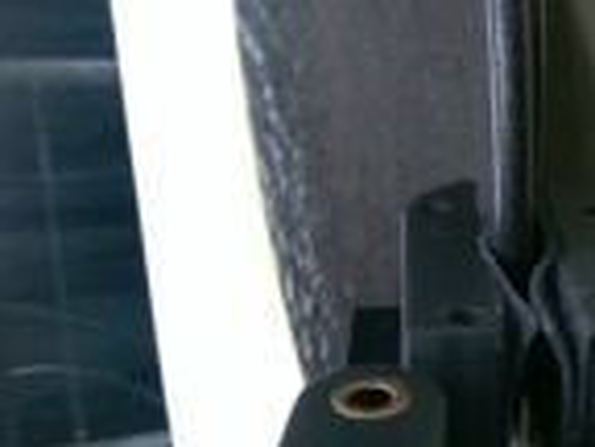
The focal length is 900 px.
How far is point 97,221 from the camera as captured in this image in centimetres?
191.0

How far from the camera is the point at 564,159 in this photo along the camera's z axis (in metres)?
0.16

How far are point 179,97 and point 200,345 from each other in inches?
4.89

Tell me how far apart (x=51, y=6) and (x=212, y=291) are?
1.63 m

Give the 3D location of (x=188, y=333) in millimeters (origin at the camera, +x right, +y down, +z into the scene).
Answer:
(-56, 59, 491)

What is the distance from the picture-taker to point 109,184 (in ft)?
6.31

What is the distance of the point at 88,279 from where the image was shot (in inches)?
74.14

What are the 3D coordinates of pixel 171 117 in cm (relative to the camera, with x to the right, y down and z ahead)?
(-6.2, -5.3, 48.4)

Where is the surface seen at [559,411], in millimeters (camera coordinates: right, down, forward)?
(27, 19, 88)

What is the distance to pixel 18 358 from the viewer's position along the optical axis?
183.0 centimetres

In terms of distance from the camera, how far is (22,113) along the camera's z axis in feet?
6.19

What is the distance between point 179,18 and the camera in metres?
0.45

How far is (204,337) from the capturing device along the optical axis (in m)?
0.45

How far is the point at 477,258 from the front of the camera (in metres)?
0.10
